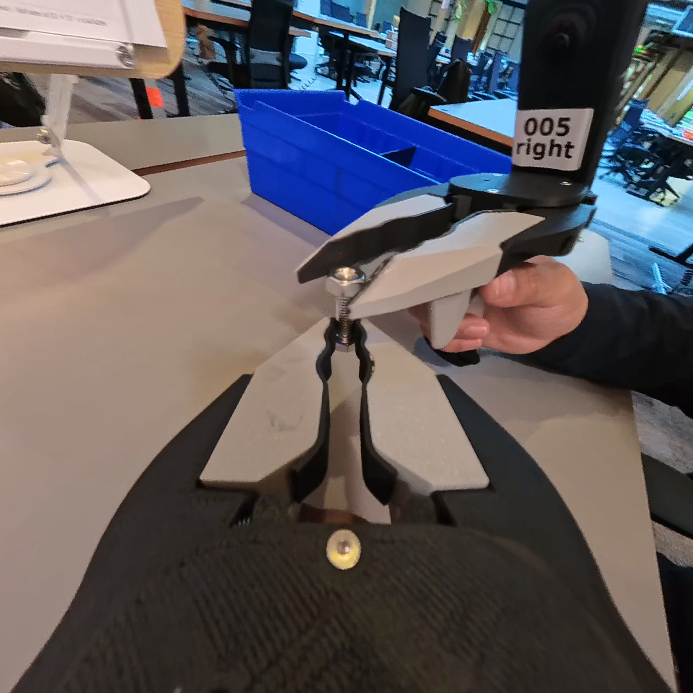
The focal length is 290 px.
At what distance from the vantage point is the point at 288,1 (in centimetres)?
211.1

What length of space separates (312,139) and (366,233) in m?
0.217

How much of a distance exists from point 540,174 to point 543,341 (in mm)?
107

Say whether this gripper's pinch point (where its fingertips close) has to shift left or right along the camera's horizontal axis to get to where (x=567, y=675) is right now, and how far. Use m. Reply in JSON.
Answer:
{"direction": "right", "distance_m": 0.029}

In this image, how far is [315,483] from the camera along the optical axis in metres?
0.075

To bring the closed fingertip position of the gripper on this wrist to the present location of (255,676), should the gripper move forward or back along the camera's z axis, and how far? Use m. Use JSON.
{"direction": "back", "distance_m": 0.115}

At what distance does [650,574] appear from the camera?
6.82 inches

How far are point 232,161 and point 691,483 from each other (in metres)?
0.815

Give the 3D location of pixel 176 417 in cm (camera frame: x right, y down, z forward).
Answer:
(-10.3, 4.3, 17.6)

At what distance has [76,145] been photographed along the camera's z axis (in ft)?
1.190

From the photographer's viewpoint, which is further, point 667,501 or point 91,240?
point 667,501

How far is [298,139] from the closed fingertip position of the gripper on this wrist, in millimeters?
249

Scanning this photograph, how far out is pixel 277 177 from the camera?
0.345m

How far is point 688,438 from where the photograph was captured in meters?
1.368

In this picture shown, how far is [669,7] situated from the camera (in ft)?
15.386

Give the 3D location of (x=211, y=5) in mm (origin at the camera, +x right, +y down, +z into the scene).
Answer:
(-1013, -2558, 2184)

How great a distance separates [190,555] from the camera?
0.049 m

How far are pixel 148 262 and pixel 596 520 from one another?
39.2cm

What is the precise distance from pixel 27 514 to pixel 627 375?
39.6 centimetres

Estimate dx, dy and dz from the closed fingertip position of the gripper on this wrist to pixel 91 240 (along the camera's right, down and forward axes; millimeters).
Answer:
(-229, -81, 109)

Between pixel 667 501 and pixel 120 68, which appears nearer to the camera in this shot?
pixel 120 68

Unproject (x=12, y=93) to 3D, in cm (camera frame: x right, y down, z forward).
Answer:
(-155.3, -117.7, 135.2)

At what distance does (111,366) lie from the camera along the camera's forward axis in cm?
18.9

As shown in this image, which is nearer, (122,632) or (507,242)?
(122,632)

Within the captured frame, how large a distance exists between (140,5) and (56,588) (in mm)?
399

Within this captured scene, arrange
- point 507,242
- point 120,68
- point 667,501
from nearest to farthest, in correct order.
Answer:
point 507,242
point 120,68
point 667,501

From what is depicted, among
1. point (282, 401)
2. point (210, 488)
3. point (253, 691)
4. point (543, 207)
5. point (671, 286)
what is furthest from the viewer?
point (671, 286)
